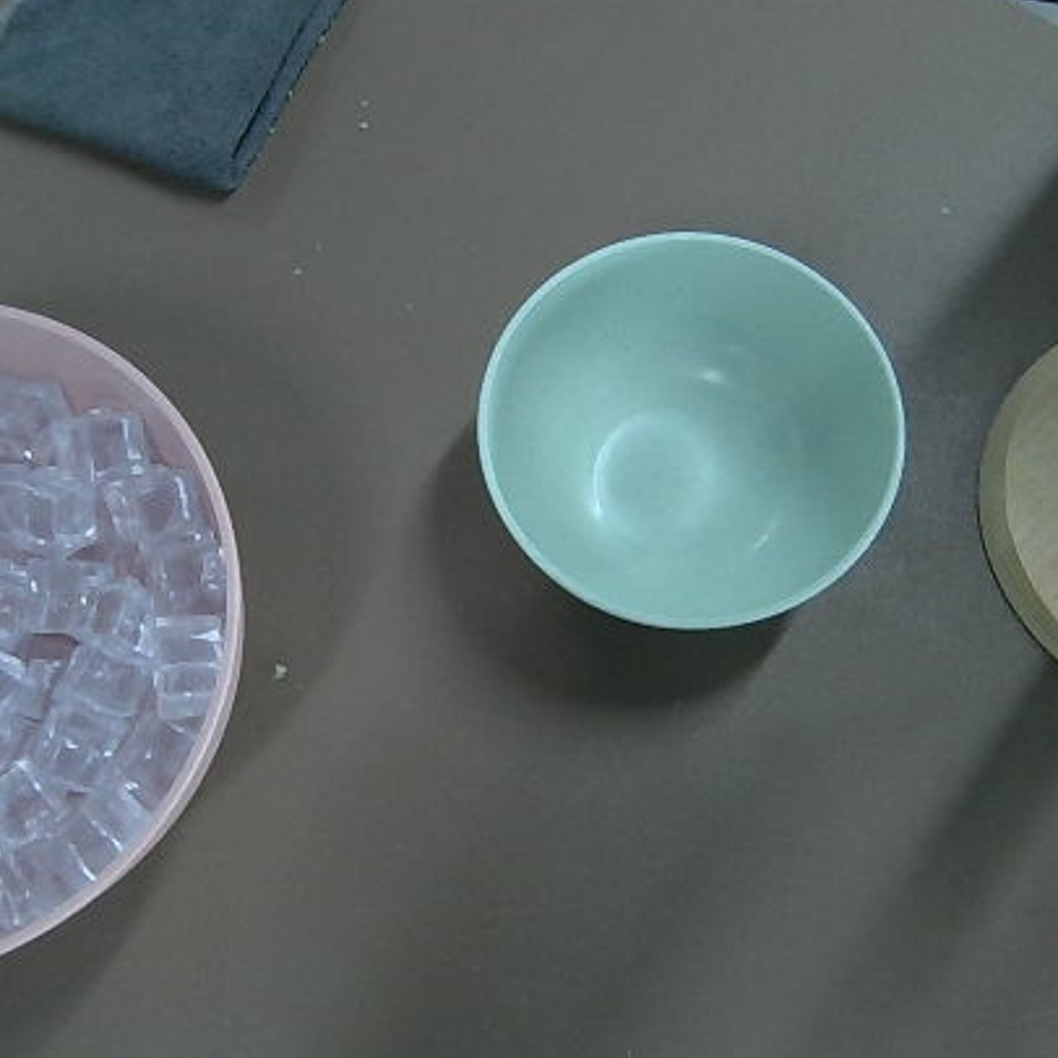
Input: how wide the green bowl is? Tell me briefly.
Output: Approximately 13.4 cm.
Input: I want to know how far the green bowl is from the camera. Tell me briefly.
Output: 43.5 cm.
